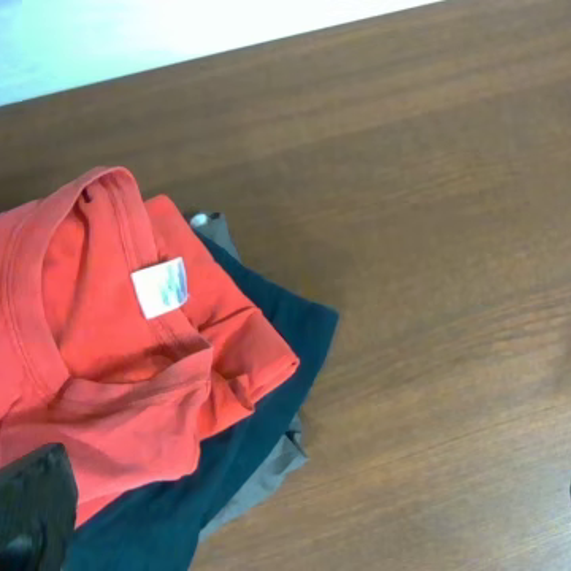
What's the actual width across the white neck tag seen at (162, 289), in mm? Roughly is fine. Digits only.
35
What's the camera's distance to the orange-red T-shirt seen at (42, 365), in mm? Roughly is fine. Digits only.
325
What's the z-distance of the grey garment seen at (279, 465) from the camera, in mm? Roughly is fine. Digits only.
429
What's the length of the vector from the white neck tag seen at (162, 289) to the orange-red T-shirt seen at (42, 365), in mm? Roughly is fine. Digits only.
89
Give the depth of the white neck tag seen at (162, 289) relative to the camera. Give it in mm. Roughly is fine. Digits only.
360
